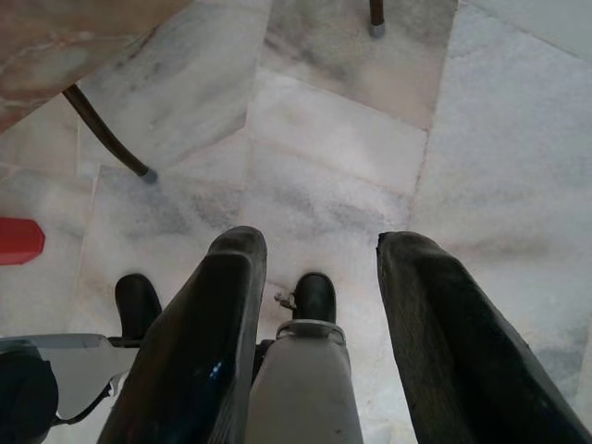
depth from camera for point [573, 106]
62.6 cm
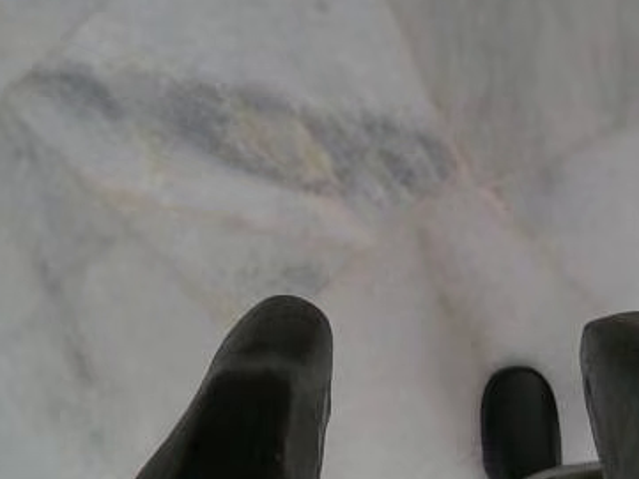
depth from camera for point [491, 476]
61.1 cm
